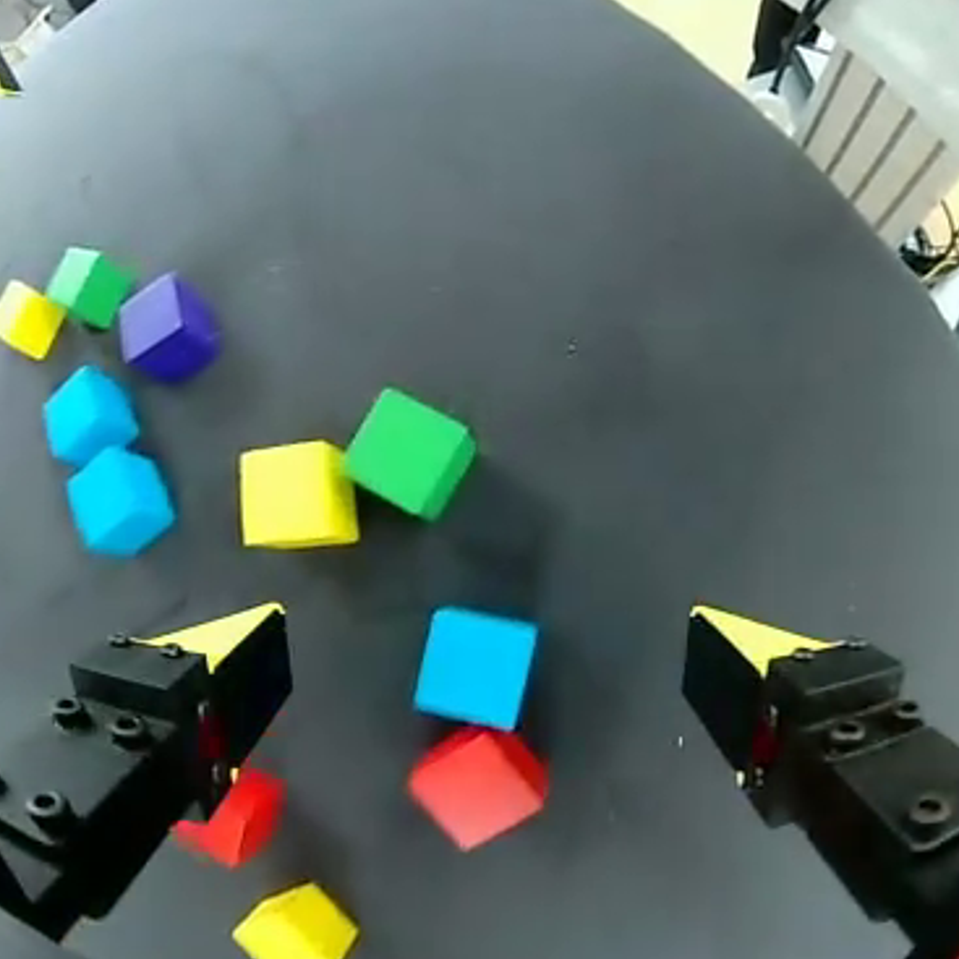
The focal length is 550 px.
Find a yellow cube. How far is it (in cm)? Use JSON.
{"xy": [293, 487], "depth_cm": 16.6}
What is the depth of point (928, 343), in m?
0.18
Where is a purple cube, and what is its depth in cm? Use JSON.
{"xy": [165, 325], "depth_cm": 18.9}
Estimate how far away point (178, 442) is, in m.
0.21
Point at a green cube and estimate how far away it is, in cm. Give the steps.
Location: (411, 453)
Opposite edges: (387, 497), (433, 410)
Size in the image = √((433 - 387)² + (497 - 410)²) = 98 px
Actual size ≈ 3.0 cm
Depth = focal length · actual size / size in the image = 550 · 3.0 / 98 = 16.8 cm
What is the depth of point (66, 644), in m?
0.19
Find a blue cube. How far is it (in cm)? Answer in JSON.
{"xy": [474, 675], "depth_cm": 14.5}
